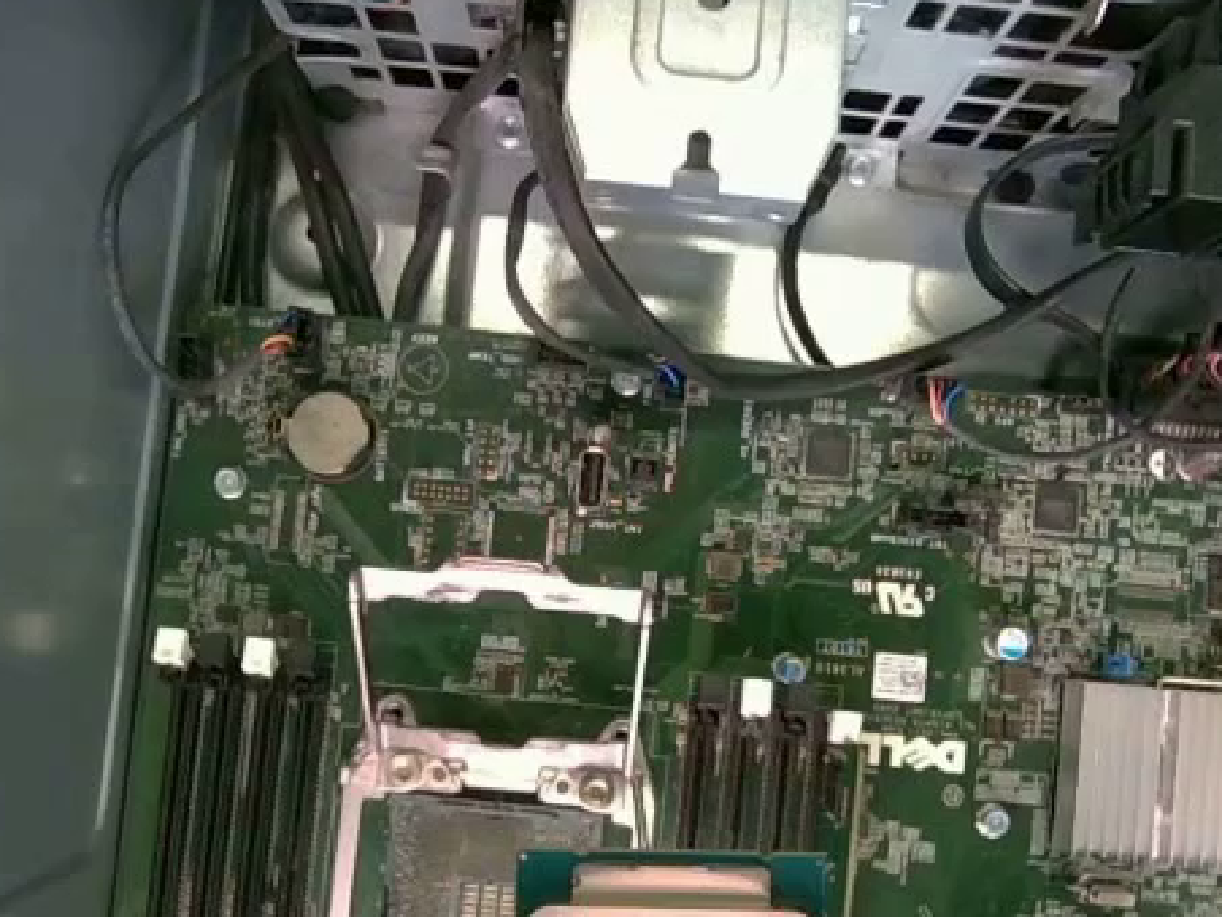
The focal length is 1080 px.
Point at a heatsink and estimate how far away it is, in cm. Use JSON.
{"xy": [1161, 764], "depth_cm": 25.4}
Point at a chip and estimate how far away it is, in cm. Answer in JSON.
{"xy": [1058, 499], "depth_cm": 26.7}
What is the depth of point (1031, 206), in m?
0.287
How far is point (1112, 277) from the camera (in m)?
0.262
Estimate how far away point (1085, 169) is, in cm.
28.1
